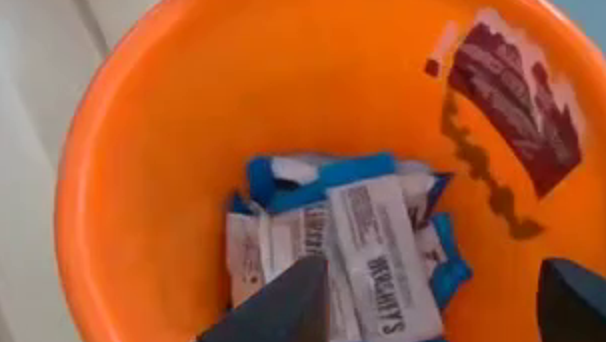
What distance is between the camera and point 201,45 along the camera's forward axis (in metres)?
0.216

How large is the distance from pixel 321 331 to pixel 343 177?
0.626ft

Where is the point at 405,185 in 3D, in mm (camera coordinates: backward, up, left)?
(-281, -6, -45)

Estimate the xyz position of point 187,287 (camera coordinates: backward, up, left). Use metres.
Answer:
(-0.237, -0.041, 0.040)

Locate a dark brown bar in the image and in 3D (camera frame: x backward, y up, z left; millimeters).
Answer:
[515, 99], at (-226, 26, -76)

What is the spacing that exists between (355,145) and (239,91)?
2.64 inches

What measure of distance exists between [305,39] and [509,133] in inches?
3.27

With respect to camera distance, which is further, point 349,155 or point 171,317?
point 349,155

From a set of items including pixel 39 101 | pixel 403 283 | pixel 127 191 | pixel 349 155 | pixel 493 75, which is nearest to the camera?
pixel 127 191

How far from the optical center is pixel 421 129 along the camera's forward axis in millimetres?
277

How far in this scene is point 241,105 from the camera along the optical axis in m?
0.251

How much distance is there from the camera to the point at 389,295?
0.824 ft

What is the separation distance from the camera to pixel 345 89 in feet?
0.865

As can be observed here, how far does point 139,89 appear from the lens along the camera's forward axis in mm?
203

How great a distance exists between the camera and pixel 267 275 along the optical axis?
259mm

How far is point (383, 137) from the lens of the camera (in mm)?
285

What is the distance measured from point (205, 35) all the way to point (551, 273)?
0.147 metres

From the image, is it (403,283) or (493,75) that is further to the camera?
(403,283)
